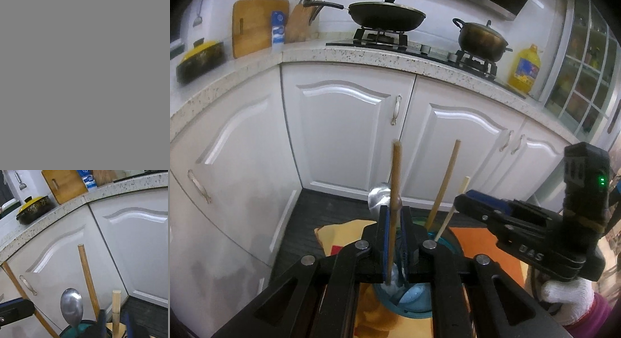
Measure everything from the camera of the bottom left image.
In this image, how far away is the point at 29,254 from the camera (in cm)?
53.3

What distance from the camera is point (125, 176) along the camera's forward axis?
97.3 cm

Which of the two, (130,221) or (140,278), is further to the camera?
(140,278)

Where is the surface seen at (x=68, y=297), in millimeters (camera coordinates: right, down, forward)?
(-22, 55, 182)

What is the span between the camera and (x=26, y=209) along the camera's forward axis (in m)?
0.802

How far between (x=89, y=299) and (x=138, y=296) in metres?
0.336

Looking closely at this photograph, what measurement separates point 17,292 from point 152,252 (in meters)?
0.572

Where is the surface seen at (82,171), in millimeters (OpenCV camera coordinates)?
(-37, -561, 873)

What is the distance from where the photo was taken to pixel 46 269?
0.580m

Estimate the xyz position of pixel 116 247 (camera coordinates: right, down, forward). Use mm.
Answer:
(163, -32, 726)

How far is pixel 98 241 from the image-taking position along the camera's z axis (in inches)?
29.02

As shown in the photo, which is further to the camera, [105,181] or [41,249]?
[105,181]

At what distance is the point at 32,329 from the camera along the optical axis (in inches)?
21.46

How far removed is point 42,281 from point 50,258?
9.9 centimetres

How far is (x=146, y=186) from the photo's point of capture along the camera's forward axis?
1.255 feet

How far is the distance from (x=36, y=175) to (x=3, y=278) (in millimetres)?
805

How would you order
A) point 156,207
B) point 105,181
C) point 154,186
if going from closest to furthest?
point 154,186
point 156,207
point 105,181

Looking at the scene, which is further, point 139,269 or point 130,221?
point 139,269

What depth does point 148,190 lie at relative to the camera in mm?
407

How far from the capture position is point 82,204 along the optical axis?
2.057 feet

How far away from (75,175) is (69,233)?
0.514 meters

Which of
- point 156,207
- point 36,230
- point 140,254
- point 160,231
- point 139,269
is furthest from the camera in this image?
point 139,269

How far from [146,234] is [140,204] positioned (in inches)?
5.12
